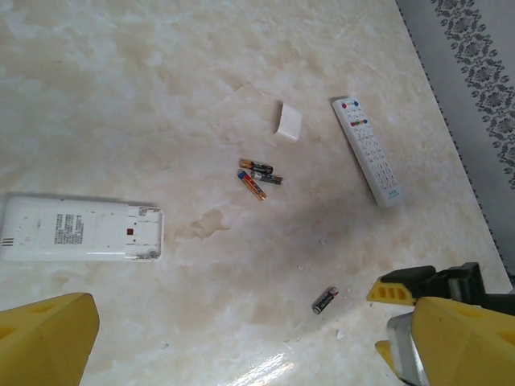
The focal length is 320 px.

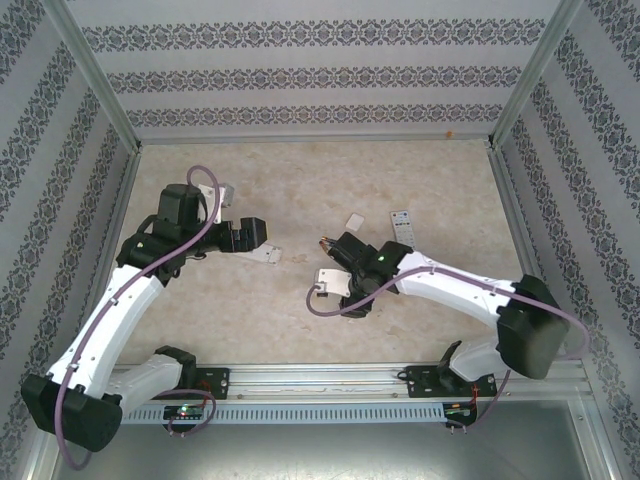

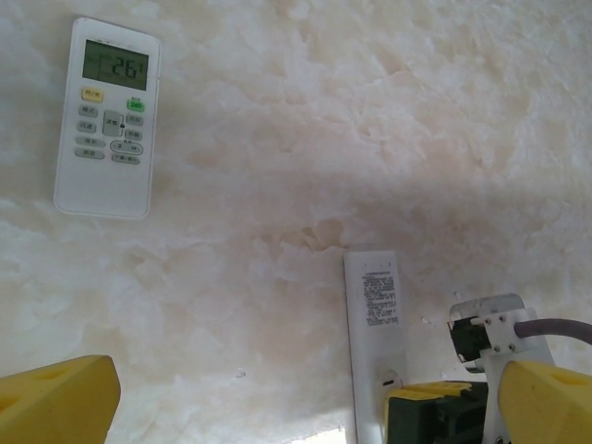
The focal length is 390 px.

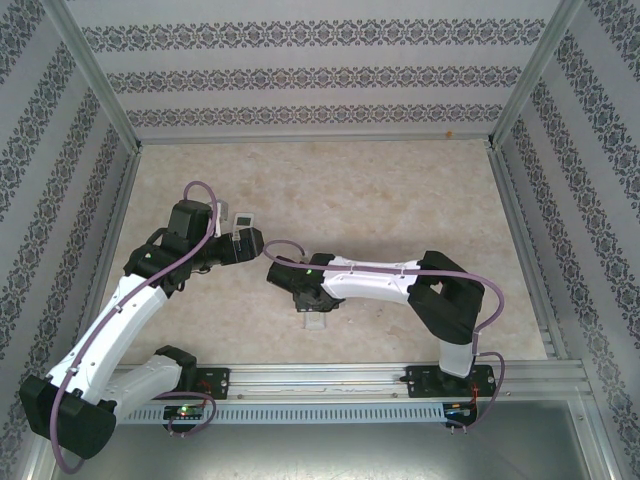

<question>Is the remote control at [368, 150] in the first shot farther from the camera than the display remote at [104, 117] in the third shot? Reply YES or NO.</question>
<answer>YES.</answer>
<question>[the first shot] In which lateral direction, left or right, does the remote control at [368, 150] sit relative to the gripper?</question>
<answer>Right.</answer>
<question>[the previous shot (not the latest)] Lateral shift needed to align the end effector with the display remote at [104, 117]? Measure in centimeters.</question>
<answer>Left: 13.0 centimetres.</answer>
